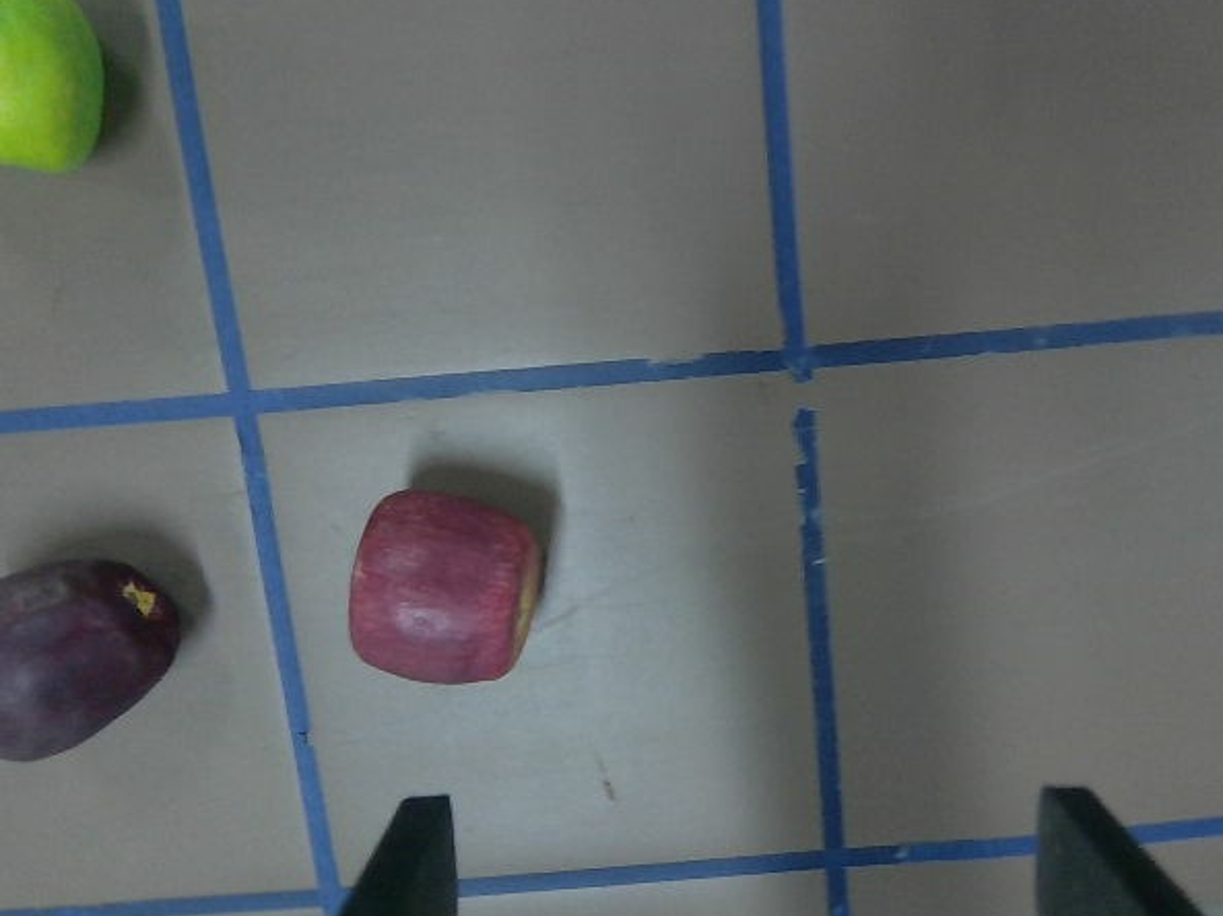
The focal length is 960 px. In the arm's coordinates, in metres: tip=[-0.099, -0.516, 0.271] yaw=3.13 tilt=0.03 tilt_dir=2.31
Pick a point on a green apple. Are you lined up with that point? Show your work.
Green apple: pixel (52, 75)
Where the gripper would land: (686, 520)
Gap right in the image: about -0.222 m
Gap up in the image: about 0.177 m
Image right, in the arm's axes = (cos(yaw), sin(yaw)) = (cos(3.13), sin(3.13)) = (-1.000, 0.012)
Image up, in the arm's axes = (-sin(yaw), cos(yaw)) = (-0.012, -1.000)
Move = gap right * image right + gap up * image up = -0.222 * (-1.000, 0.012) + 0.177 * (-0.012, -1.000) = (0.220, -0.180) m
New position = tip + move = (-0.099, -0.516) + (0.220, -0.180) = (0.121, -0.696) m
Length of the move = sqrt(0.220^2 + (-0.180)^2) = 0.284 m
Lined up (within 0.02 m)? 0.284 >= 0.02, so no
